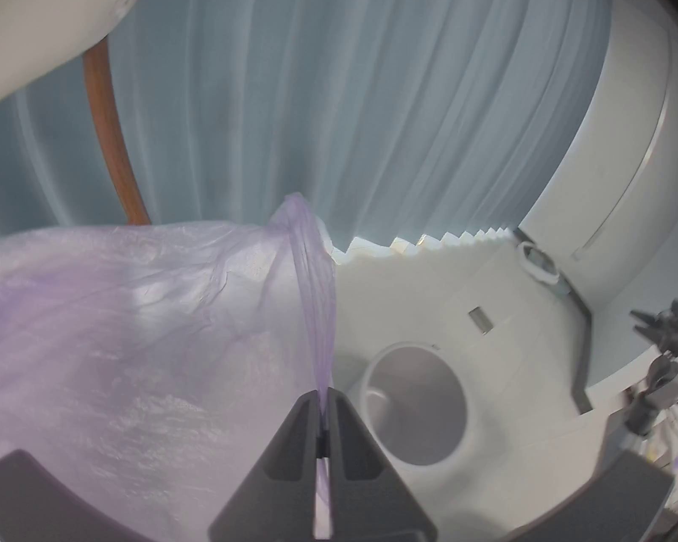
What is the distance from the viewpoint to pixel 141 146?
0.856 ft

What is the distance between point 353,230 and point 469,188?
0.679m

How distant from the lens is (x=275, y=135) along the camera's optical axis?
478 millimetres

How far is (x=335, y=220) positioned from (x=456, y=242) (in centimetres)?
89.9

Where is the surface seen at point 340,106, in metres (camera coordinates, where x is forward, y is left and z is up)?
(0.434, -0.011, 0.375)

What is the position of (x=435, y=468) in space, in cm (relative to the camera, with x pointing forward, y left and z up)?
(25.6, -16.0, -30.5)

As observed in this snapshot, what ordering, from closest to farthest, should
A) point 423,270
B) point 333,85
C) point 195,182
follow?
point 333,85
point 195,182
point 423,270

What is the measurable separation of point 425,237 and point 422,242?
0.071m

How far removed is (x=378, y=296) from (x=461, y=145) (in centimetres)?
66.3

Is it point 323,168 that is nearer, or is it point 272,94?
point 272,94

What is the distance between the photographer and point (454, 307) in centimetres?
87.8

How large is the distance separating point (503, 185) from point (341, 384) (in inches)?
52.83

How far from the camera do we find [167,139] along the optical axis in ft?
1.009

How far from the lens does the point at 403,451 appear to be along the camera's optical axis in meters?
0.380

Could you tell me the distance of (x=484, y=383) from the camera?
0.659 metres

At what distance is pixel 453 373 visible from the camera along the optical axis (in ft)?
1.293

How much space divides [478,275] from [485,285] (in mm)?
67

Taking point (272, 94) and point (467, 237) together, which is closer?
point (272, 94)

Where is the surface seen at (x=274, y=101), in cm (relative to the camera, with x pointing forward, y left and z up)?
(40.7, 13.5, 38.0)

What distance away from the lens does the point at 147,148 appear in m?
0.271

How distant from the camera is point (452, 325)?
0.806 metres

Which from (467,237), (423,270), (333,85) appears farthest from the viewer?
(467,237)

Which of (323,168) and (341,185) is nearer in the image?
(323,168)
